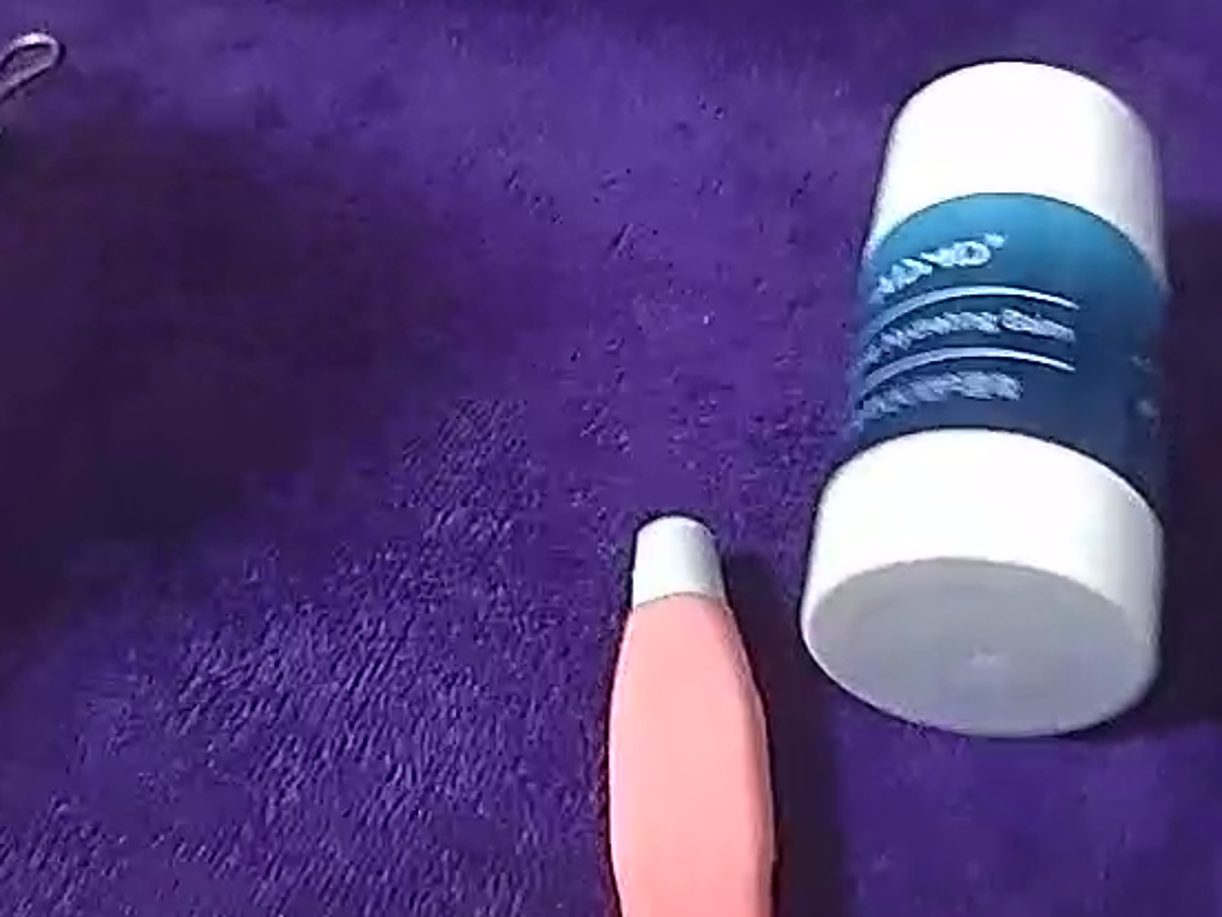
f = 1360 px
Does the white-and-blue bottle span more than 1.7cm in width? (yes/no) Yes.
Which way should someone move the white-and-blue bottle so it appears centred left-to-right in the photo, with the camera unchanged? Left.
